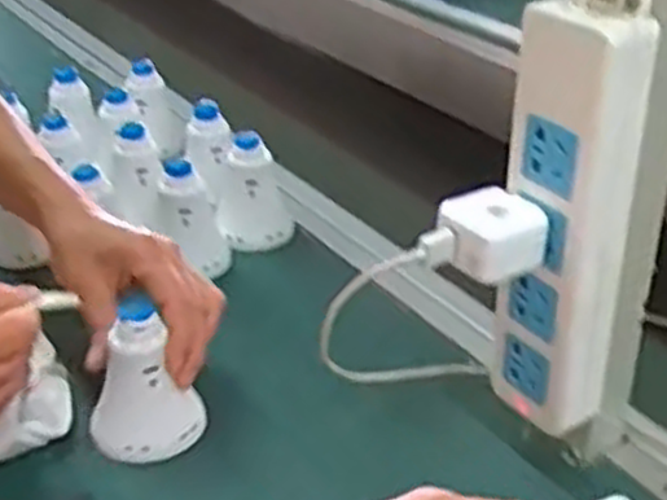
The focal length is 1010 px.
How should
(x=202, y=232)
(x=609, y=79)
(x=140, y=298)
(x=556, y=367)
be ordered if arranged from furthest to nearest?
(x=202, y=232)
(x=140, y=298)
(x=556, y=367)
(x=609, y=79)

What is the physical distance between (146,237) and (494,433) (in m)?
0.236

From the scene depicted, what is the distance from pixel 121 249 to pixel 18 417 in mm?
113

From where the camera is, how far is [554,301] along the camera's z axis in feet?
1.722

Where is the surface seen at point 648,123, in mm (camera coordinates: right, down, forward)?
(147, -59, 471)

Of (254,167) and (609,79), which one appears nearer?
(609,79)

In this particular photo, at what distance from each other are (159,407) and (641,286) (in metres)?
0.274

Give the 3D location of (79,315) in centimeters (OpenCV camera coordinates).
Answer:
(-15.9, 4.1, 63.5)

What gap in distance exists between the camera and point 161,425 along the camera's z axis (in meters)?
0.578

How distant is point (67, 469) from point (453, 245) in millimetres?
265

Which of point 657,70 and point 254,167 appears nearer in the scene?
point 657,70

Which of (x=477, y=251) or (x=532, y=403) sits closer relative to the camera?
(x=477, y=251)

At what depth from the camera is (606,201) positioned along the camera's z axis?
0.481 metres

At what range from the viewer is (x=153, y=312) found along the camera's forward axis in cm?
56.9

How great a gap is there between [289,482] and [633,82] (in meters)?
0.307

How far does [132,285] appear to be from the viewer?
58.6cm

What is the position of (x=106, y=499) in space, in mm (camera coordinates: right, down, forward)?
(-126, 138, 562)

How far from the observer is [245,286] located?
0.774 meters

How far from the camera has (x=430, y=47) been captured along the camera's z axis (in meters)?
1.749

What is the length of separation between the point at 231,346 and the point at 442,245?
0.294 m

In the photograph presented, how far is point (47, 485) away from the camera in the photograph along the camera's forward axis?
1.884 feet

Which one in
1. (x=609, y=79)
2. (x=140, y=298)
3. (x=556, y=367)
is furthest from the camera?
(x=140, y=298)

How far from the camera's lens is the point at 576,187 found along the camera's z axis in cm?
47.2
